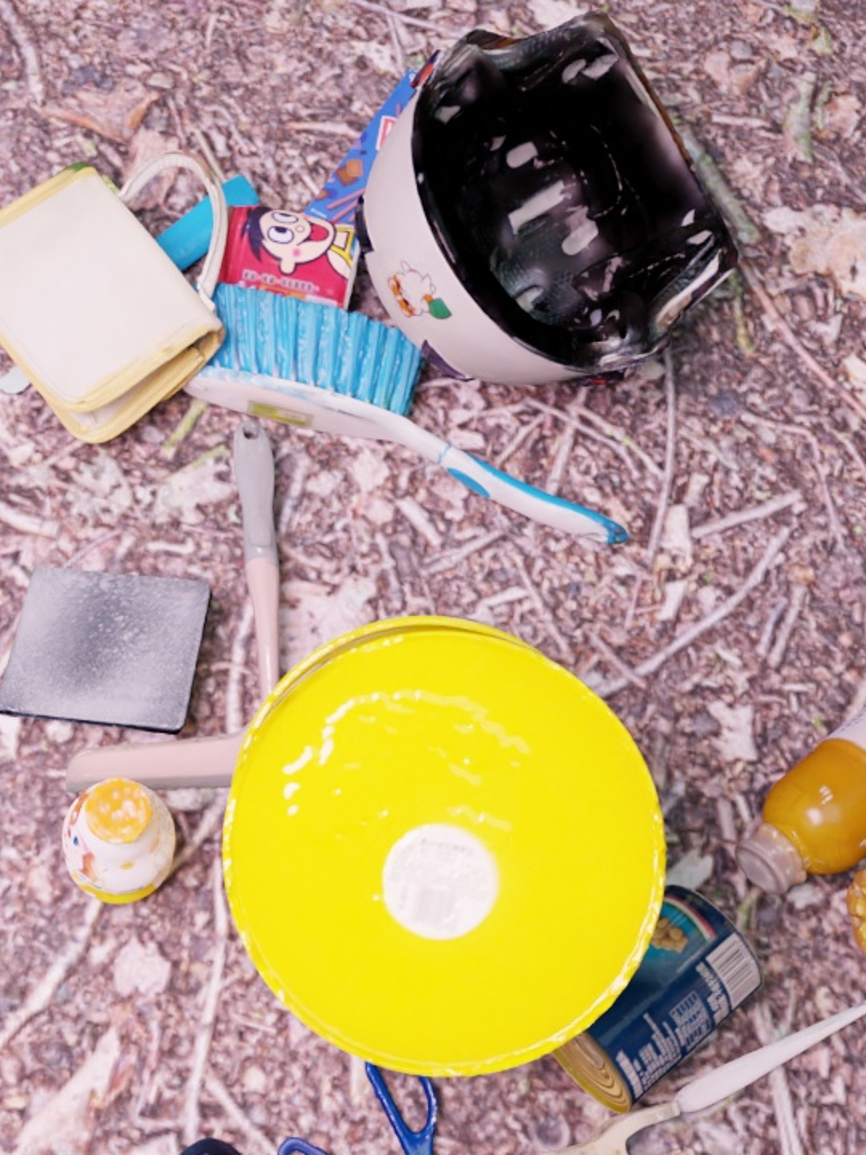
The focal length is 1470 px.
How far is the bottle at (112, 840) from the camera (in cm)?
81.7
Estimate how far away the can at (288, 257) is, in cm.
99.0
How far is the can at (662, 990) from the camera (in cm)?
82.2
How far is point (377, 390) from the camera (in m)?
0.935
